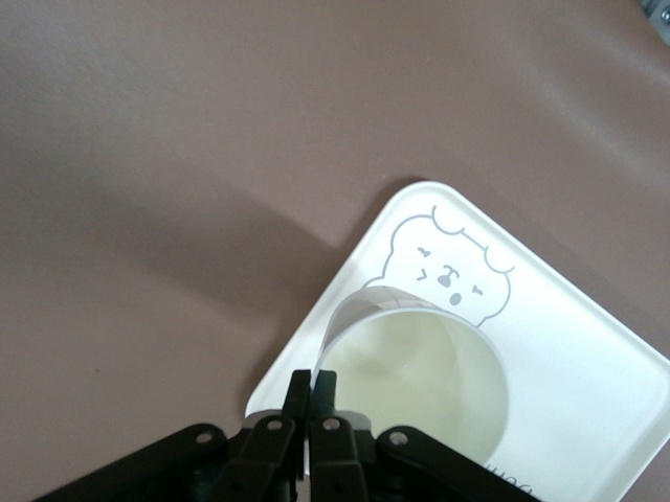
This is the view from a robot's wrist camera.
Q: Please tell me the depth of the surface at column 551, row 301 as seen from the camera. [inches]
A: It's about 11.8 inches away.
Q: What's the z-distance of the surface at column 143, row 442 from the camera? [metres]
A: That's 0.279 metres.
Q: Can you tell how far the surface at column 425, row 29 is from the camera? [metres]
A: About 0.259 metres from the camera.
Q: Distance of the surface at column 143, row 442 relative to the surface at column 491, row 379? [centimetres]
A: About 23.9 centimetres apart.
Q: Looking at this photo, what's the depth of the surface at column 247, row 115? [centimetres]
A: 25.3 centimetres or so.
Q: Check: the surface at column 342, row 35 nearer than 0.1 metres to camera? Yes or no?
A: No.
